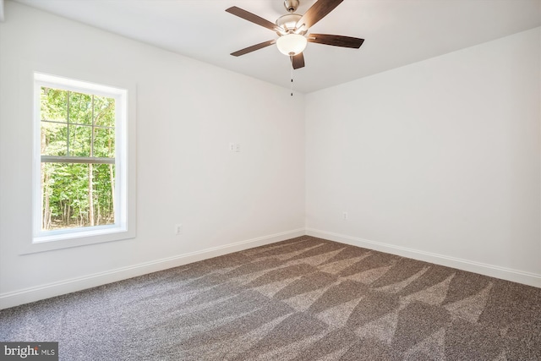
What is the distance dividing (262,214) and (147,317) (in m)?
2.31

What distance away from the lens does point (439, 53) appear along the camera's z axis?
3.17 meters

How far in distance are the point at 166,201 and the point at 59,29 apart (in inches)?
77.1

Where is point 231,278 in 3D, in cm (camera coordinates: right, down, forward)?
(-43, 107, 285)

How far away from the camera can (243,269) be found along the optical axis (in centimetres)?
312

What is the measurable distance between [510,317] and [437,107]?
2.34m

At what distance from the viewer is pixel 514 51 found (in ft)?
8.98

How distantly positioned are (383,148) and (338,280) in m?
2.05

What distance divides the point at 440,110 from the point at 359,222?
1.89 metres

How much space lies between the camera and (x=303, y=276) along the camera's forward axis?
2912mm

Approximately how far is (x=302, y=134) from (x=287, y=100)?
2.17 ft

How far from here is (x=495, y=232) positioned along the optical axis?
2.87m

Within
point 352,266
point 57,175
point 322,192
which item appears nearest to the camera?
point 57,175

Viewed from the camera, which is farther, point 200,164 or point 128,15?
point 200,164

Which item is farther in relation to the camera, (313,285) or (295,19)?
(313,285)

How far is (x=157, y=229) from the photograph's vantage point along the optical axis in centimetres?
307

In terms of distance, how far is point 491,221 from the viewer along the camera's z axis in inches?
114

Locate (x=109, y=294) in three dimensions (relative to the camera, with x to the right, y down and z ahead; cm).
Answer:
(-153, 109, 248)

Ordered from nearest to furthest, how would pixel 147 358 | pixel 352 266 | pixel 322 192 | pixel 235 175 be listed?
1. pixel 147 358
2. pixel 352 266
3. pixel 235 175
4. pixel 322 192

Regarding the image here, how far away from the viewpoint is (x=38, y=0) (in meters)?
2.22

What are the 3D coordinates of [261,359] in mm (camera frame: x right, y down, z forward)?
(-55, 1107, 1606)

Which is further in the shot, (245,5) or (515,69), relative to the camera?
(515,69)

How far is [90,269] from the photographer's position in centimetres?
262
